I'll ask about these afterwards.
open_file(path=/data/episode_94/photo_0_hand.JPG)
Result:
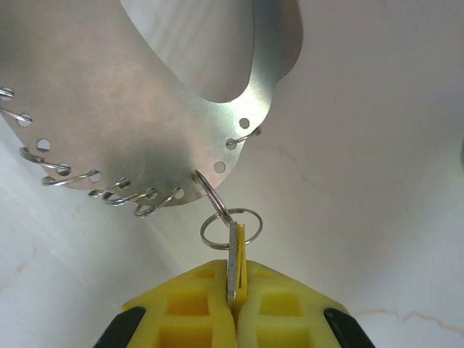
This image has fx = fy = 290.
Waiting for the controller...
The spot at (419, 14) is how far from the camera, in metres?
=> The depth of the spot at (419, 14) is 0.15 metres.
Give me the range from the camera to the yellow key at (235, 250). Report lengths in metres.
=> The yellow key at (235, 250) sits 0.07 metres from the camera.
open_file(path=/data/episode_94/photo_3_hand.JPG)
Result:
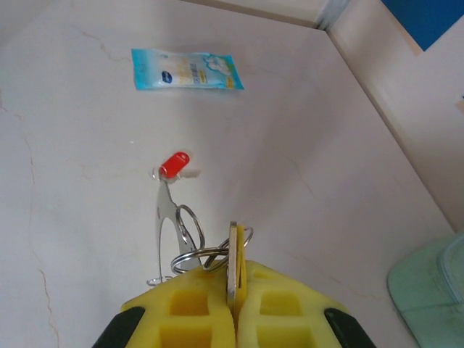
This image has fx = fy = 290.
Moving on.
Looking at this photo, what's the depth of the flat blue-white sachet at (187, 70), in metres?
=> The distance between the camera and the flat blue-white sachet at (187, 70) comes out to 0.46 metres.
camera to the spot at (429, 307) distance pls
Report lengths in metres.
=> From the lens, the spot at (429, 307) is about 0.35 metres away.
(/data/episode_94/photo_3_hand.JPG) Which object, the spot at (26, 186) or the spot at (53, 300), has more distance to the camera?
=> Of the spot at (26, 186) and the spot at (53, 300), the one farther from the camera is the spot at (26, 186).
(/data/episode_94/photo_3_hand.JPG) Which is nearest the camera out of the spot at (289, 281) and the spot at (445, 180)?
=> Of the spot at (445, 180) and the spot at (289, 281), the one nearer the lens is the spot at (289, 281).
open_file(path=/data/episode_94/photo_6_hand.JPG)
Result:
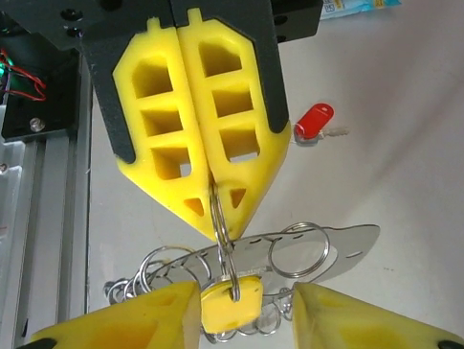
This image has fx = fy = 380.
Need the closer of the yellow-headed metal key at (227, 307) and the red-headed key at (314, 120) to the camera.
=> From the camera's viewpoint, the closer of the yellow-headed metal key at (227, 307) and the red-headed key at (314, 120) is the yellow-headed metal key.
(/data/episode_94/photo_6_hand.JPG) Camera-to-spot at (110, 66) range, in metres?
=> The spot at (110, 66) is at a depth of 0.10 metres.
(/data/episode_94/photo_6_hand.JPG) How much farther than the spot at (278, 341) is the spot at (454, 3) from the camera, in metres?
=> Seen from the camera, the spot at (454, 3) lies further off than the spot at (278, 341) by about 0.18 metres.
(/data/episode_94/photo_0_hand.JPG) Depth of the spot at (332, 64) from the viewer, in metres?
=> As far as I can tell, the spot at (332, 64) is 0.14 metres from the camera.
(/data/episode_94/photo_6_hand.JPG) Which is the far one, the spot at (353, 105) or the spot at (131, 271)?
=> Out of the spot at (353, 105) and the spot at (131, 271), the one further from the camera is the spot at (353, 105).
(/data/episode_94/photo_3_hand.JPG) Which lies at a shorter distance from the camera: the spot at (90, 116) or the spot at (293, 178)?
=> Of the spot at (90, 116) and the spot at (293, 178), the camera is closer to the spot at (90, 116).
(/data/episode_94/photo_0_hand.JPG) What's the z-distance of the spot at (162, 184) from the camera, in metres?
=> The distance from the camera to the spot at (162, 184) is 0.13 metres.
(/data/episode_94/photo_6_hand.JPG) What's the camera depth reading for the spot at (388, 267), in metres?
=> The spot at (388, 267) has a depth from the camera of 0.28 metres.
